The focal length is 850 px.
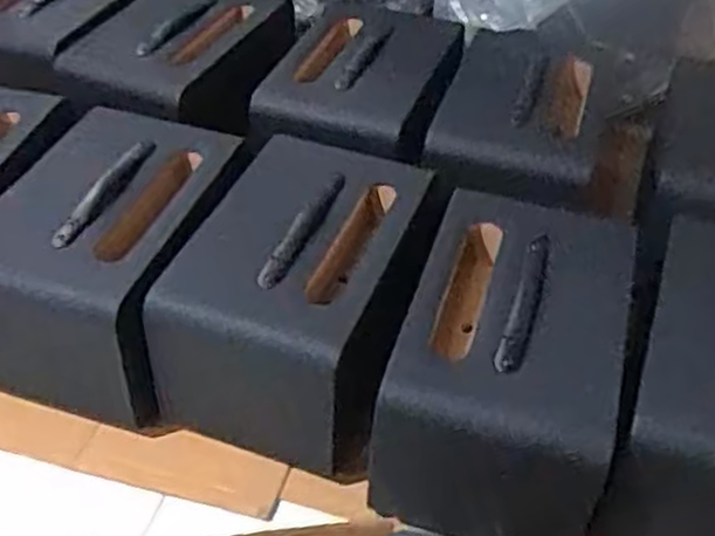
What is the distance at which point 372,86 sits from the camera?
5.011 ft

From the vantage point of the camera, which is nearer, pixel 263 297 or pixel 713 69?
pixel 263 297

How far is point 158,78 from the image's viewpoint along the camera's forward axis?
59.41 inches

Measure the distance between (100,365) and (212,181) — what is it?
32.7cm

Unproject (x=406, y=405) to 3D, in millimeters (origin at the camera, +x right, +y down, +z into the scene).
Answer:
(58, 162, 1007)

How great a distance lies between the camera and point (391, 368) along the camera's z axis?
1.031 m

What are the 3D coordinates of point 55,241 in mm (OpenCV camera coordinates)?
(-410, -36, 1152)

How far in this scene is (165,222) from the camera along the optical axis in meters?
1.180

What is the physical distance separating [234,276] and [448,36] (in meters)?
0.744

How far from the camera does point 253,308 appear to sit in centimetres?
106.0

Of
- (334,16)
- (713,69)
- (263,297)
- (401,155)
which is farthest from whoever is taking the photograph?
(334,16)

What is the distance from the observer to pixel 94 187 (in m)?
1.218

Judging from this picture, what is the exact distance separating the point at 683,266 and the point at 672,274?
0.023 m

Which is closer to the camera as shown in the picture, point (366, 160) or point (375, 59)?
point (366, 160)

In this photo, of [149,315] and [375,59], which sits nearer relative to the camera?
[149,315]

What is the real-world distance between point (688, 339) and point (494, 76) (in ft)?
2.266

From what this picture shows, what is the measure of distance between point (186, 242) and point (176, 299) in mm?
108

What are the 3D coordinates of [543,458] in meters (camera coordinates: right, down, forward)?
(0.211, 0.215, 0.970)

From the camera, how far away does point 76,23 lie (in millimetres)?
1616

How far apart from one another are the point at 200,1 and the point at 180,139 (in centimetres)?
47.7

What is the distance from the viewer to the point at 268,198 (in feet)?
3.965

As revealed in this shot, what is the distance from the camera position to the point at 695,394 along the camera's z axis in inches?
38.40

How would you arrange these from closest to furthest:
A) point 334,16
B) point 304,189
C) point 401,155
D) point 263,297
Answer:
point 263,297
point 304,189
point 401,155
point 334,16
